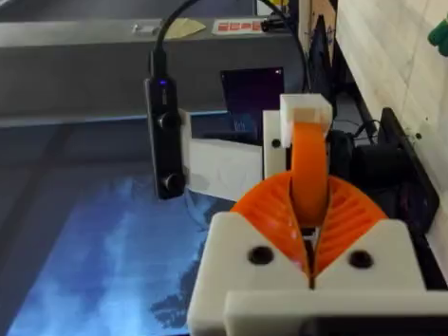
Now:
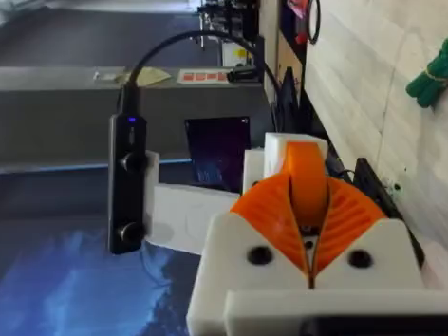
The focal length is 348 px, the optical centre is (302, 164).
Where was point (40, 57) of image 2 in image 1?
[82, 11]
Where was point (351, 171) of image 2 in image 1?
[377, 121]
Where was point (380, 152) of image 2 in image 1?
[404, 102]
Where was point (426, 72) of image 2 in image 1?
[447, 20]
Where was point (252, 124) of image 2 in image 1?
[286, 75]
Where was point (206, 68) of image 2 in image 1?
[240, 18]
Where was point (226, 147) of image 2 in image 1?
[260, 98]
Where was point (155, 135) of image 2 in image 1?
[193, 87]
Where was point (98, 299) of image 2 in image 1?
[149, 238]
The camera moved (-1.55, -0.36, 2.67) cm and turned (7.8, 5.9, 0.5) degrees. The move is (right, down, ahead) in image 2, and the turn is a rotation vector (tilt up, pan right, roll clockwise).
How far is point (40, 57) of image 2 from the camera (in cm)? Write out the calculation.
In image 1: (82, 11)
Lens distortion: small
Corrected for the turn = (82, 11) rotated by (-7.8, -5.9, -0.5) degrees = (40, 58)
Shift in y = 58 − 57 = 1 px, too small to triangulate
Depth ≈ 360.0 cm
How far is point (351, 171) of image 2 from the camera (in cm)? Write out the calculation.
In image 1: (377, 121)
Lens distortion: small
Corrected for the turn = (377, 121) rotated by (-7.8, -5.9, -0.5) degrees = (340, 168)
Shift in x = 340 − 351 = -11 px
Pixels from centre = 340 − 302 = 38 px
Depth = (focal length × move right − pixels from centre × move ahead) / shift = (348 × (-1.55) − 38 × 2.67) / (-11) = (-539.4 − 101.46) / (-11) = -640.86 / (-11) = 58.3 cm
